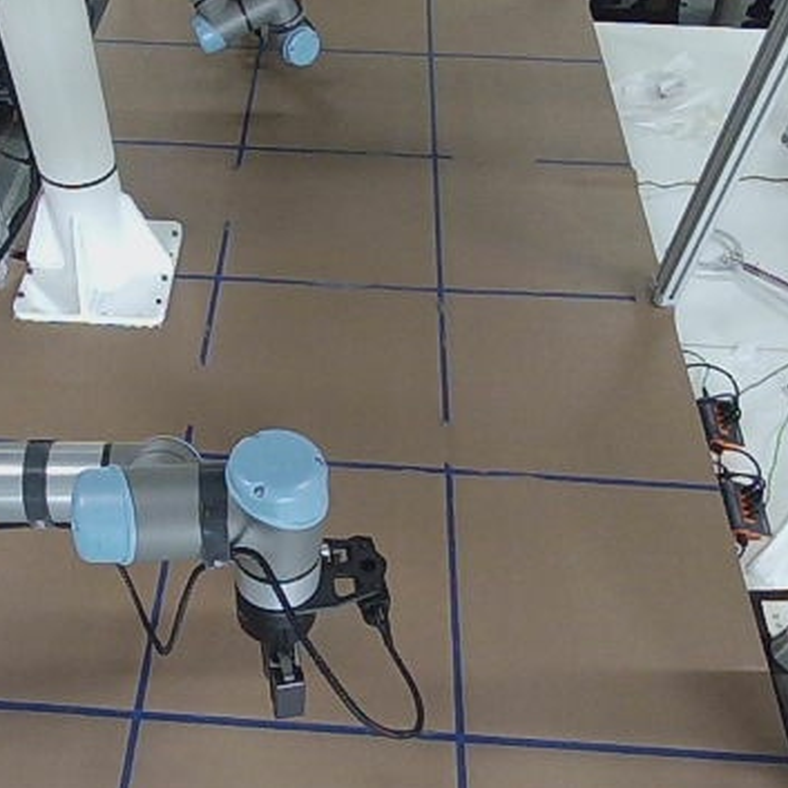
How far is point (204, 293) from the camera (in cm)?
145.9
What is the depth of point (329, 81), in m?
1.864
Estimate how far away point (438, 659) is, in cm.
106.5
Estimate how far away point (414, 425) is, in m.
1.293
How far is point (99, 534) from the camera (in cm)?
61.0
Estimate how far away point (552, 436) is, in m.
1.281
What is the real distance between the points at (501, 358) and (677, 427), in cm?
29.4
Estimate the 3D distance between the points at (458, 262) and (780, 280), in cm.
67.2
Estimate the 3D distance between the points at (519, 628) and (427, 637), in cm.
12.3
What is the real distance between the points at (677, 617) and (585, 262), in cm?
71.2
